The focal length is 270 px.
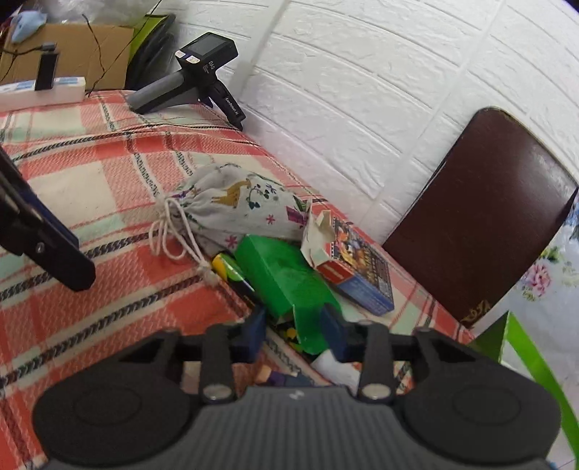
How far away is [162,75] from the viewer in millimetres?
534

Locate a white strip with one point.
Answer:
(40,92)

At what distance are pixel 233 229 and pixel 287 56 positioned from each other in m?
0.36

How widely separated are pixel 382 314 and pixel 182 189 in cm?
18.8

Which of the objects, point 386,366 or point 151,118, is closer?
point 386,366

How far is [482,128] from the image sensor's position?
0.775 feet

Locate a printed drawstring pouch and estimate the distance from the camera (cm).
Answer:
(235, 203), 16.7 cm

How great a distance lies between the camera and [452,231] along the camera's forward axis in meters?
0.29

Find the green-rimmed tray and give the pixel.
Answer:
(525, 347)

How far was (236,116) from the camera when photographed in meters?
0.38

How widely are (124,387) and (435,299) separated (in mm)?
344

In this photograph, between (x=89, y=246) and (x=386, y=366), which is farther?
(x=89, y=246)

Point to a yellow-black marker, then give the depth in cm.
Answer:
(232, 269), 16.7 cm

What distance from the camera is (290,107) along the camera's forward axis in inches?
15.07

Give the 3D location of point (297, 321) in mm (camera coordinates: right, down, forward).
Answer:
(0, 38, 142)

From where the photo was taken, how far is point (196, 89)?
1.158 feet

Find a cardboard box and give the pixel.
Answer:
[69,51]

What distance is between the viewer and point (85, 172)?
0.17 metres

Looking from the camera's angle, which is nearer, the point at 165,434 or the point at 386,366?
the point at 165,434

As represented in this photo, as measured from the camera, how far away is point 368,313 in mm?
218

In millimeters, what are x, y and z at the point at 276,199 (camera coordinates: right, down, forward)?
(-15, -37, 194)

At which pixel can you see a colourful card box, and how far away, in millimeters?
(355, 268), 201 millimeters

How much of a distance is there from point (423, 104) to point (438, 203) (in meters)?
0.13
